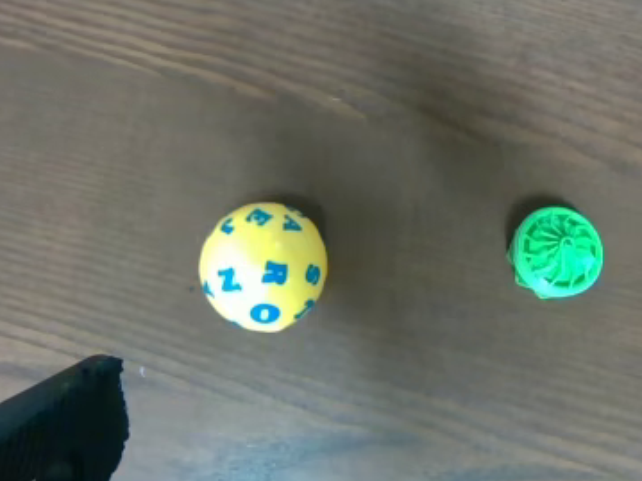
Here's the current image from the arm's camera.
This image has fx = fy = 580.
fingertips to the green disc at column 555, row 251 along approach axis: 20.6 cm
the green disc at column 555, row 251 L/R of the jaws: right
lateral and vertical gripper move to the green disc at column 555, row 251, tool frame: 9.0 cm right / 10.6 cm down
